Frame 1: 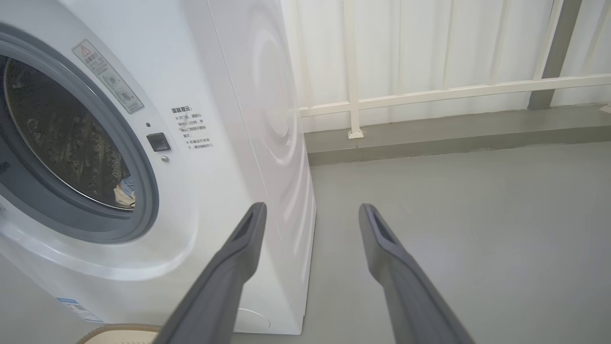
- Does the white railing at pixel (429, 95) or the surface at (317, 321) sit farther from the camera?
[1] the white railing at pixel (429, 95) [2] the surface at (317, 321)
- 1
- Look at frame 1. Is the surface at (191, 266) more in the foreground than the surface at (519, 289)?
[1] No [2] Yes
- 2
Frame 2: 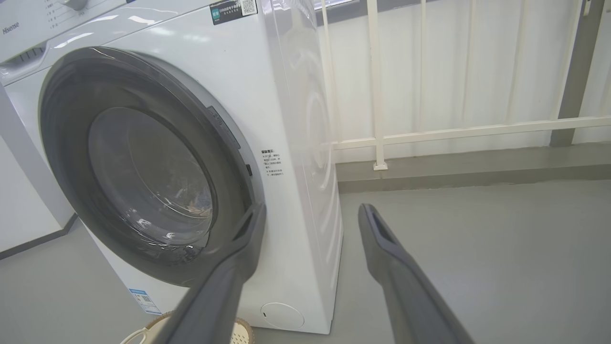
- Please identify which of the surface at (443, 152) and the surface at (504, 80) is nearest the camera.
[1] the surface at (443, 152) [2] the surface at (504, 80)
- 2
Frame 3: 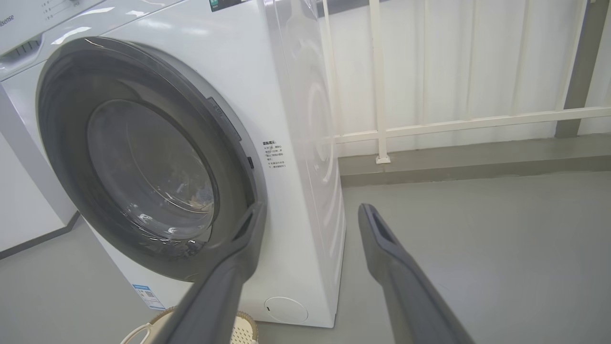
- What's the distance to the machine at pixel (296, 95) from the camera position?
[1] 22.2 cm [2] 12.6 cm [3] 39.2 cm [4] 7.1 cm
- 3
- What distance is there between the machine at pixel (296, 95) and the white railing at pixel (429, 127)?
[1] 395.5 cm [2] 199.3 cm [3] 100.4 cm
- 3
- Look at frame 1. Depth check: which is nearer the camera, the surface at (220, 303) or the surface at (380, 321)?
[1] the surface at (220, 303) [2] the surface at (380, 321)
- 1
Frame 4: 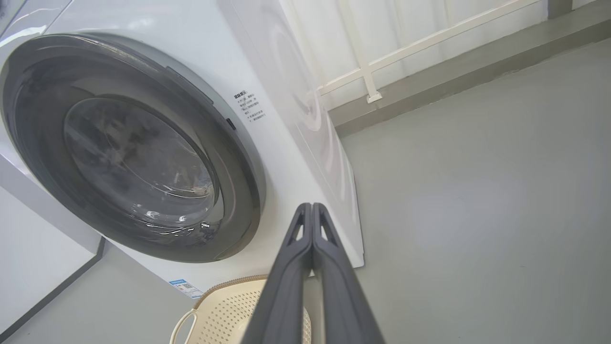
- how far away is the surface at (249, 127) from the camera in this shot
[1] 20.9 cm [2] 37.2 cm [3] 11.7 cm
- 2
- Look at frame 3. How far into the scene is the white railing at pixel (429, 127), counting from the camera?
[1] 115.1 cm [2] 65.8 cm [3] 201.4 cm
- 1
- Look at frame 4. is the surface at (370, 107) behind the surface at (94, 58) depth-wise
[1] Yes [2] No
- 1
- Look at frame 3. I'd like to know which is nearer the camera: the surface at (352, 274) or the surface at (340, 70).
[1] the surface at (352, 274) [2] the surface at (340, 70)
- 1
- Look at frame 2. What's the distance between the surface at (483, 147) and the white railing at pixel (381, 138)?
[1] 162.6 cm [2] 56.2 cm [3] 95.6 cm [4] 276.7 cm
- 2
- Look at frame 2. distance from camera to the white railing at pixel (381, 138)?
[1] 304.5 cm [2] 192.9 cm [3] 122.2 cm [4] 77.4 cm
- 3
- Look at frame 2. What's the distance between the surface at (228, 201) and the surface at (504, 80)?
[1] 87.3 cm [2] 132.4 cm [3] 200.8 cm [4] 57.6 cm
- 2
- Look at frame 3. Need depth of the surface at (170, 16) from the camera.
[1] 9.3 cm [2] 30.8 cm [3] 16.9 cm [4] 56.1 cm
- 2
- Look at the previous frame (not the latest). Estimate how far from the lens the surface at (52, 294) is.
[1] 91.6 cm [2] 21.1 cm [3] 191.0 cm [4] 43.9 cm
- 1
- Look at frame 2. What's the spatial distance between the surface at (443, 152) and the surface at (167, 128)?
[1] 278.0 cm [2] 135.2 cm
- 2
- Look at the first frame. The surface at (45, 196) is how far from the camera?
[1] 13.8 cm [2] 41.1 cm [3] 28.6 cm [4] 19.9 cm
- 2
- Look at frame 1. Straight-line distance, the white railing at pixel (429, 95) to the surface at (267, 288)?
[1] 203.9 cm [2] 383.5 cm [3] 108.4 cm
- 3
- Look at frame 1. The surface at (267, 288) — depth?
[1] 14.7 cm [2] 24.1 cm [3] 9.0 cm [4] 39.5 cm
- 4
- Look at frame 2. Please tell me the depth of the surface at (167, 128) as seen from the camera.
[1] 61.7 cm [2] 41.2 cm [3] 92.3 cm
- 2
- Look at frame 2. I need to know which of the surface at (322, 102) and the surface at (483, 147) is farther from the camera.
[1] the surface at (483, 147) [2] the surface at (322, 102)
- 1
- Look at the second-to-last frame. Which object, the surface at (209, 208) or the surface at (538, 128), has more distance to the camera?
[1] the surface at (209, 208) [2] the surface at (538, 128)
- 2
